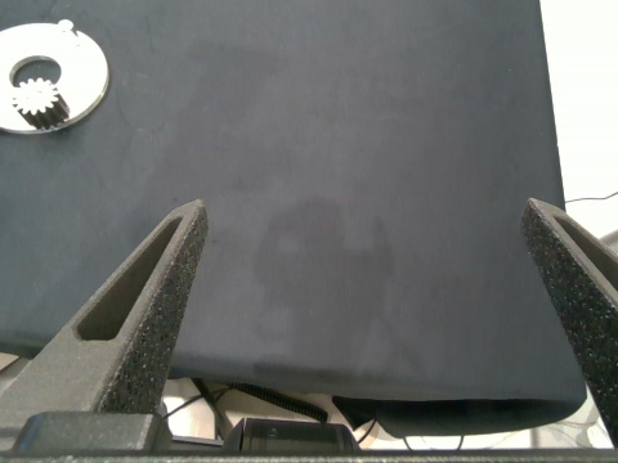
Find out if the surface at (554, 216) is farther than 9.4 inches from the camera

no

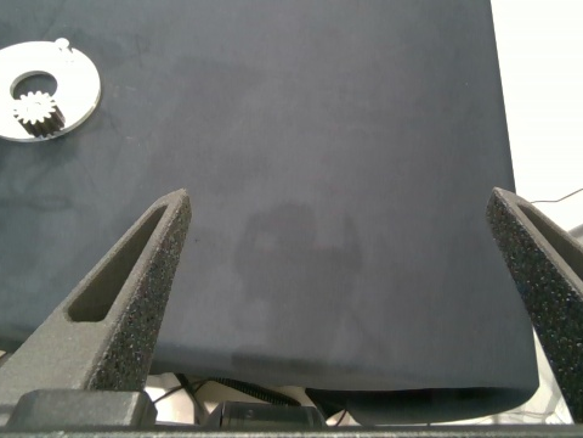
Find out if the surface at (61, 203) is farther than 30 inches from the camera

no

